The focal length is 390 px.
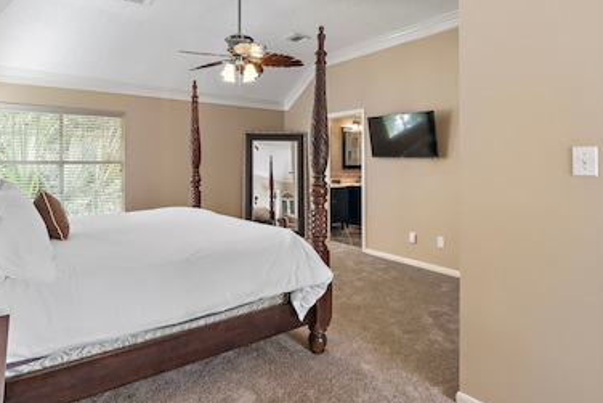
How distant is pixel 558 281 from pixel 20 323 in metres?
2.32

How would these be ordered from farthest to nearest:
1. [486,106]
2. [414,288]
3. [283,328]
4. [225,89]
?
[225,89] > [414,288] > [283,328] > [486,106]

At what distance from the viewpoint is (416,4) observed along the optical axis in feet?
13.2

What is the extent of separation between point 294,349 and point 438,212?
2613mm

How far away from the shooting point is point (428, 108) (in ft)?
15.2

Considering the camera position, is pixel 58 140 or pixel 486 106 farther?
pixel 58 140

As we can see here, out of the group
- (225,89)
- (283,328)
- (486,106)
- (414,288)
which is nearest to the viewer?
(486,106)

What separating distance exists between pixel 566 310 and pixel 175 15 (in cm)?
417

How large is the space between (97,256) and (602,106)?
240cm

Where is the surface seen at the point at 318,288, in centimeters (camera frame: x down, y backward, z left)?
(55, -269, -9)

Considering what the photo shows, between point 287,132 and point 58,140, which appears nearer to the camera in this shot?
point 58,140

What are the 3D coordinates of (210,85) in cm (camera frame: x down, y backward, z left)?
(-181, -584, 143)

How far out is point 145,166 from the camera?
18.1 ft

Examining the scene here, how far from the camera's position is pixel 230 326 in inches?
93.1

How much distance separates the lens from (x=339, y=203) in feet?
22.5

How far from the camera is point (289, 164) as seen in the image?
21.1 feet

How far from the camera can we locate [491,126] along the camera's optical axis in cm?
201

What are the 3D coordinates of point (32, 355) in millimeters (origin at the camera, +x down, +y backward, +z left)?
(653, -1667, 1163)

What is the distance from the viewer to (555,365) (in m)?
1.92

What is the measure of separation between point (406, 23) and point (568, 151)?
3.34 meters

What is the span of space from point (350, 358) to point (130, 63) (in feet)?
14.3

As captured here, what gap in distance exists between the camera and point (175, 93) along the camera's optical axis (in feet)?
18.6

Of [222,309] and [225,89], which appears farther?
[225,89]
